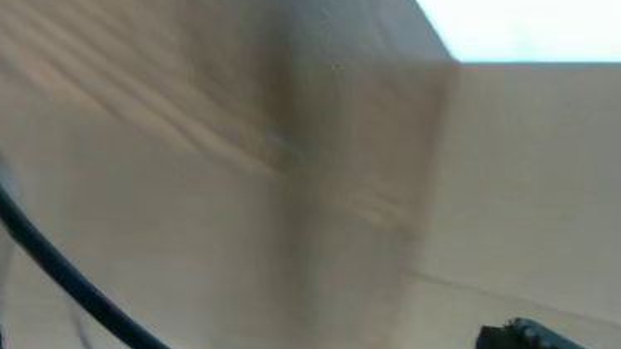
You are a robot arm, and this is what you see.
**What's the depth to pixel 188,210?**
It's roughly 47.0 cm from the lens.

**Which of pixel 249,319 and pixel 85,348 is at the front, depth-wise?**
Pixel 85,348 is closer.

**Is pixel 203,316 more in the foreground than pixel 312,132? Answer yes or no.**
Yes

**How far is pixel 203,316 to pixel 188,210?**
About 11.2 cm.

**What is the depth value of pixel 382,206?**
I'd estimate 85.7 cm.

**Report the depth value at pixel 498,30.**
Pixel 498,30 sits about 90.9 cm away.

